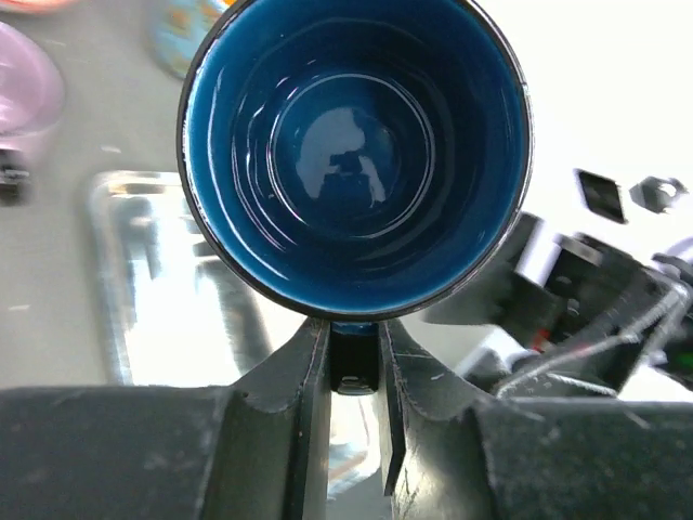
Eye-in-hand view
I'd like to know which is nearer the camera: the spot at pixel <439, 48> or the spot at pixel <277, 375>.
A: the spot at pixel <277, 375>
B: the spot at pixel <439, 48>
A
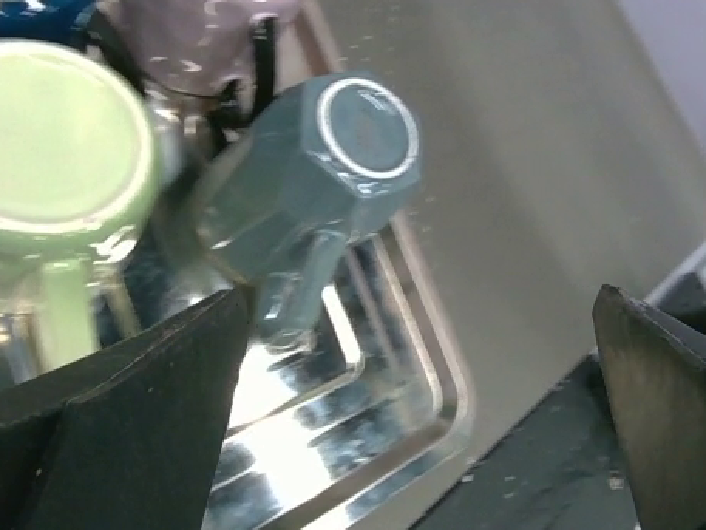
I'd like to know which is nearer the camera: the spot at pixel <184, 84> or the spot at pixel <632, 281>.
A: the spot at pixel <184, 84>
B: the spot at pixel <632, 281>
A
